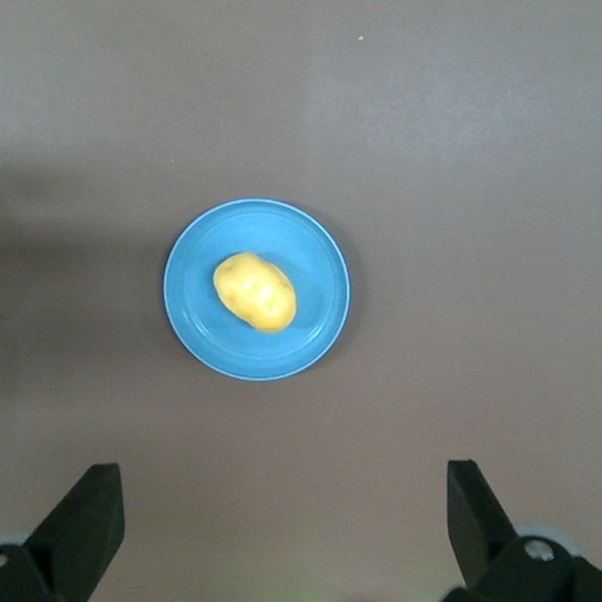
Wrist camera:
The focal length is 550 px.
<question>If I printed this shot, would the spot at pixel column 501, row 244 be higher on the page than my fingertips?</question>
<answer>yes</answer>
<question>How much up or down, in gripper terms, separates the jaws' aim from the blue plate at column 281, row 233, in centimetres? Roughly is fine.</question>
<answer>up: 5</answer>
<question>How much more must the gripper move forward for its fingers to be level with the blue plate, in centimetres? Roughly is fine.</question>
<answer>43</answer>
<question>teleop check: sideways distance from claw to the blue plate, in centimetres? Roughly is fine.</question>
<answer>left: 3</answer>
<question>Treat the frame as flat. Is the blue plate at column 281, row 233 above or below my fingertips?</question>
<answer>above</answer>
